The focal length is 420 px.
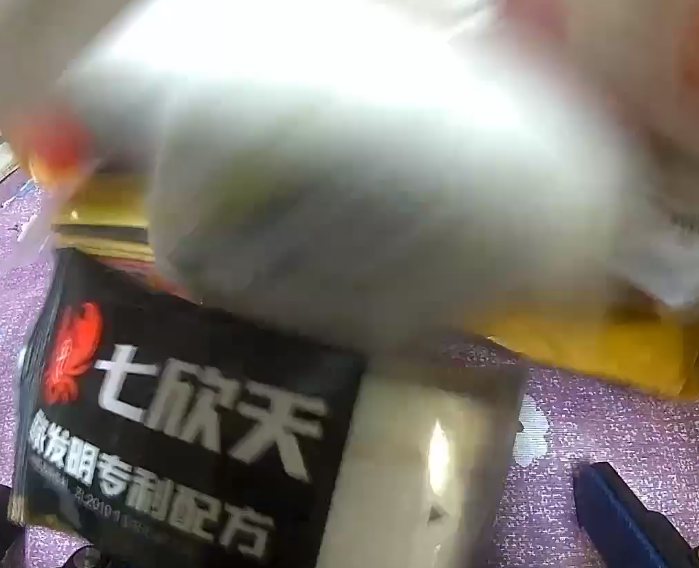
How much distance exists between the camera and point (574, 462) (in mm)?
99

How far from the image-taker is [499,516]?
3.63 inches

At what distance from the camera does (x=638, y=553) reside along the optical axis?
60mm

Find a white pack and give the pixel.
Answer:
[420,492]

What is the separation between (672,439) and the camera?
0.324 ft

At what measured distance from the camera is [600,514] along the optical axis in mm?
78

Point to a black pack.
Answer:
[180,449]

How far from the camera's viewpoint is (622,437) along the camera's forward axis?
102mm

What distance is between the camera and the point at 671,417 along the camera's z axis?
0.103 meters

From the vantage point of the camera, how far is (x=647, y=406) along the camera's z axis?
4.20 inches
